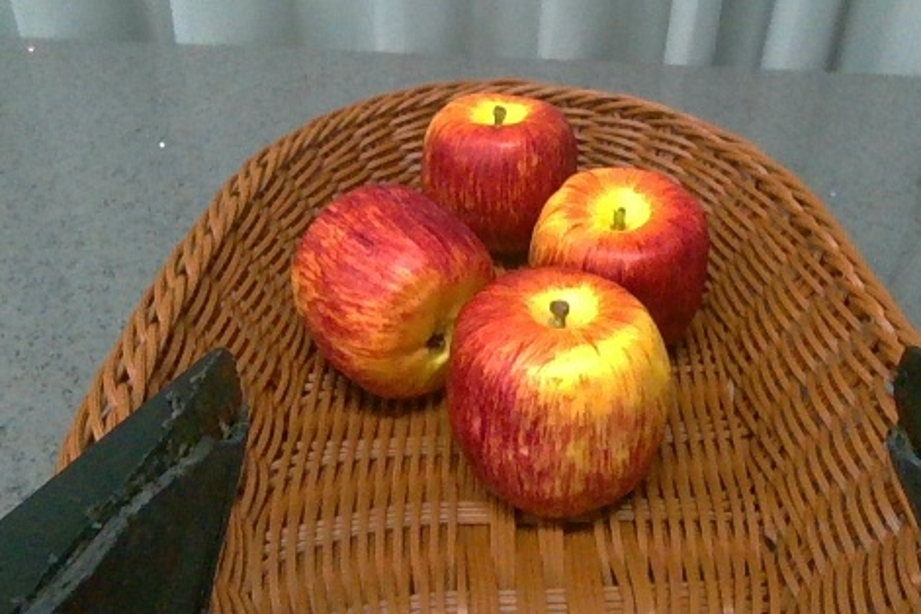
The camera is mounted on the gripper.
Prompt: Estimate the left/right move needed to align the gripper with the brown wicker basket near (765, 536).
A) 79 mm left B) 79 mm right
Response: B)

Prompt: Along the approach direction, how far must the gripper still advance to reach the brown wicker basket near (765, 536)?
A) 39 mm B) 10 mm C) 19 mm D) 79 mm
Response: D)

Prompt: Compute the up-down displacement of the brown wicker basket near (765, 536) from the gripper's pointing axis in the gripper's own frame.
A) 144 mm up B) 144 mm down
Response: B)

